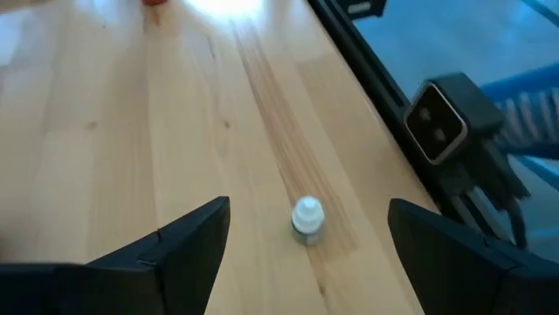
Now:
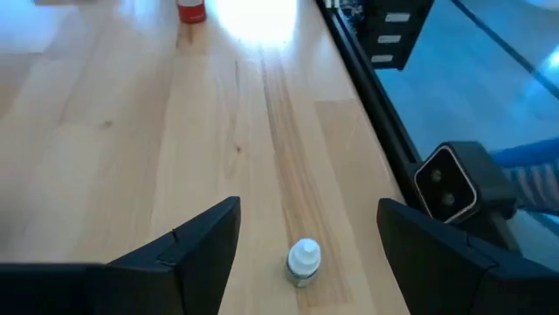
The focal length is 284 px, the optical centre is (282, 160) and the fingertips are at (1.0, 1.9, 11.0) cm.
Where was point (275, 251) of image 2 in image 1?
[281, 215]
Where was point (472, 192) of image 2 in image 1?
[461, 123]
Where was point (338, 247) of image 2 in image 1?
[338, 199]
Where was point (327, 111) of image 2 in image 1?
[309, 70]
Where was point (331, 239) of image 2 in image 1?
[331, 193]
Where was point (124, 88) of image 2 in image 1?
[101, 86]
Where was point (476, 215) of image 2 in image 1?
[469, 147]
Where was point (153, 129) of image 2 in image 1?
[138, 121]
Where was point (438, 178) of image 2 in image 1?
[427, 117]
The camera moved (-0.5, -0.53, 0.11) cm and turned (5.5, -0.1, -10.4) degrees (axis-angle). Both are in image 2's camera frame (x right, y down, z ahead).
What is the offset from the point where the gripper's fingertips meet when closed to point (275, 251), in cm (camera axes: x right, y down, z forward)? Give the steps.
Same point in image 1: (281, 215)
Lens distortion: small
Without the rotation = (281, 215) rotated by (-5.5, 0.1, 10.4) degrees = (269, 243)
Parallax in y = 243 - 251 = -8 px, too small to triangulate
Depth ≈ 19.0 cm
Right of the camera = (x - centre x) · depth / focal length = (275 - 282) · 19.0 / 284 = -0.5 cm
Down from the camera = (y - centre y) · depth / focal length = (251 - 160) · 19.0 / 284 = 6.1 cm
Offset = (right, down, depth) - fingertips = (-0.5, 6.1, 19.0) - (1.0, 1.9, 11.0) = (-1.5, 4.2, 8.0) cm
Between the fingers? no
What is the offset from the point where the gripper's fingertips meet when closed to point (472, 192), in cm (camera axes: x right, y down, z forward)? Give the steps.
Same point in image 1: (461, 123)
Lens distortion: small
Without the rotation = (461, 123) rotated by (-5.5, 0.1, 10.4) degrees = (463, 183)
Parallax in x = 463 - 472 = -9 px, too small to triangulate
Depth ≈ 16.2 cm
Right of the camera ≈ 11.0 cm
Down from the camera ≈ 1.9 cm
Offset = (right, down, depth) - fingertips = (11.0, 1.9, 16.2) - (1.0, 1.9, 11.0) = (10.0, 0.0, 5.2) cm
Between the fingers? no
